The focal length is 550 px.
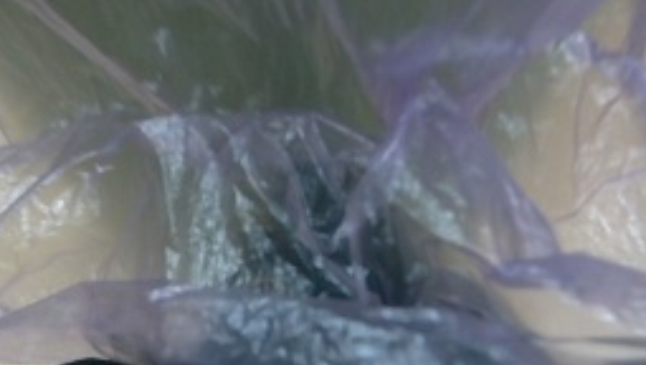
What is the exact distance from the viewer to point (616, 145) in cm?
23.6

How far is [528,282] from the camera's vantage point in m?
0.204

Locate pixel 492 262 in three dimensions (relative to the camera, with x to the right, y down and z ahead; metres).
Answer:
(0.061, 0.029, 0.205)

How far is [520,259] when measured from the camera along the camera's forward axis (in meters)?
0.208

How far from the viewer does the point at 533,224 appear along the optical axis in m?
0.213

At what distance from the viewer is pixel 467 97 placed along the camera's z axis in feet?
0.750

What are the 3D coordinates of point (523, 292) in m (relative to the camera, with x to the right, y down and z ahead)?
(0.071, 0.040, 0.202)

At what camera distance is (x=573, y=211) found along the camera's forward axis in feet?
0.742

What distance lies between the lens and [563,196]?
0.228 m

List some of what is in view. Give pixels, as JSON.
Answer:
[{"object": "bag", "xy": [285, 320]}]

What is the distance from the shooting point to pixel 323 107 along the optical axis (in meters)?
0.220
